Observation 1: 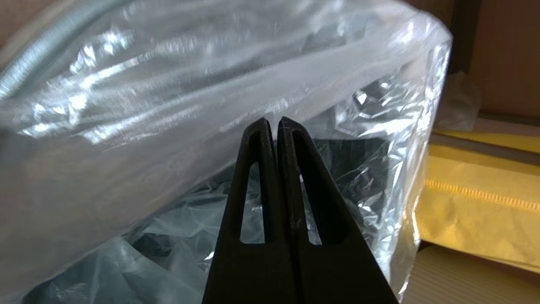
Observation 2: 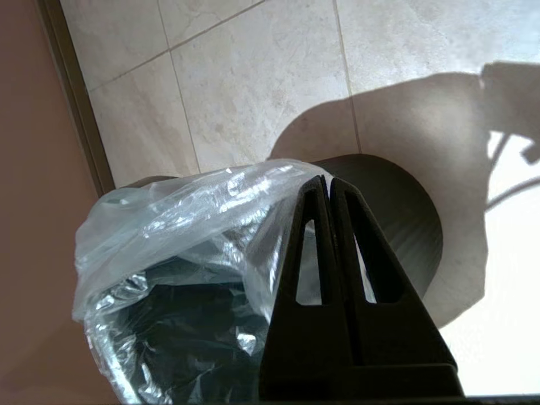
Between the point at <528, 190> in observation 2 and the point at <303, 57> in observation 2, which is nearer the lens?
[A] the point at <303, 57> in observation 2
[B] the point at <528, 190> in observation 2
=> B
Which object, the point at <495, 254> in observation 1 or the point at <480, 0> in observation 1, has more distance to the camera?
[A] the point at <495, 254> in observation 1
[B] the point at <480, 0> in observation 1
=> B
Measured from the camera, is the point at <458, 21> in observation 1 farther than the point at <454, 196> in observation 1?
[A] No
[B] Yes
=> B
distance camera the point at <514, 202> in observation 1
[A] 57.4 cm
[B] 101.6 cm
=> A
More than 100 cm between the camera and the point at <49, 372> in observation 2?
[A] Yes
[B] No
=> B
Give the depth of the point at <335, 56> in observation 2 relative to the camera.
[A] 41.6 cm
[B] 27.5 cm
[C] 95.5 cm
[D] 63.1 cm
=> A
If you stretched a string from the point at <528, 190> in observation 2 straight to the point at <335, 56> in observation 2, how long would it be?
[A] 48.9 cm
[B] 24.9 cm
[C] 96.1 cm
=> B
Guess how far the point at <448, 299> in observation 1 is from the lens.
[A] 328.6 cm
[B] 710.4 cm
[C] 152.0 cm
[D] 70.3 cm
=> D
